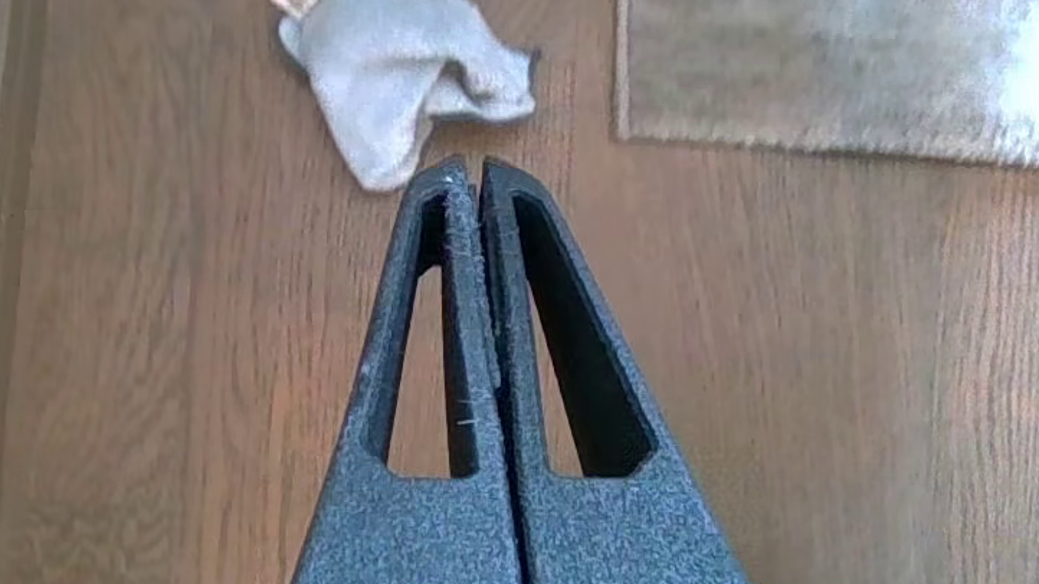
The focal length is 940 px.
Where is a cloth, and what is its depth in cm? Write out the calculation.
Position in the image: (396, 48)
Edge pixels: (317, 97), (476, 7)
Span in pixels = sqrt((476 - 317)^2 + (97 - 7)^2) = 183 px
True span ≈ 11.8 cm
Depth = focal length * true span / span in pixels = 940 * 11.8 / 183 = 60.6 cm
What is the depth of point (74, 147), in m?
0.644
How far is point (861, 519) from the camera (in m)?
0.629
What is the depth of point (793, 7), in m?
0.652
